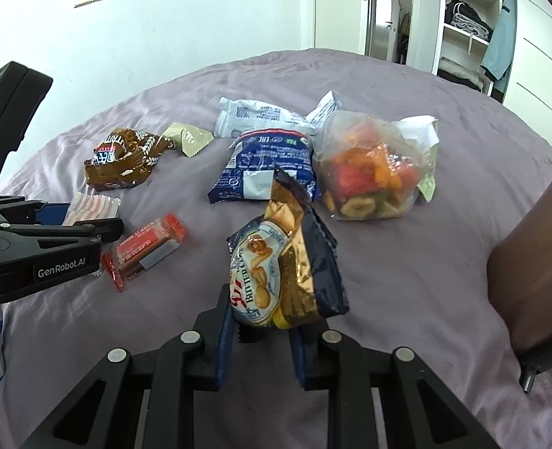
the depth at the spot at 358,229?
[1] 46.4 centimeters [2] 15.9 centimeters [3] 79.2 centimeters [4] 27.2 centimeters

[2] 15.9 centimeters

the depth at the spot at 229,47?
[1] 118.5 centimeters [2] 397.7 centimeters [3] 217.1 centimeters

[1] 118.5 centimeters

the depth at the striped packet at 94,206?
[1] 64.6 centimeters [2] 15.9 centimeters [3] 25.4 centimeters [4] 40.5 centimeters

[2] 15.9 centimeters

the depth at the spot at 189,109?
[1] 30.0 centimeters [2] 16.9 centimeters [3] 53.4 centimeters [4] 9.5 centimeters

[1] 30.0 centimeters

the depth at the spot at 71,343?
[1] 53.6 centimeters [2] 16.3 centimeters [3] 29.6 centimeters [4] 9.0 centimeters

[4] 9.0 centimeters

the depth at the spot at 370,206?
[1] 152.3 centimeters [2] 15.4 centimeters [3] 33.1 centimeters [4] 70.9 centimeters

[2] 15.4 centimeters

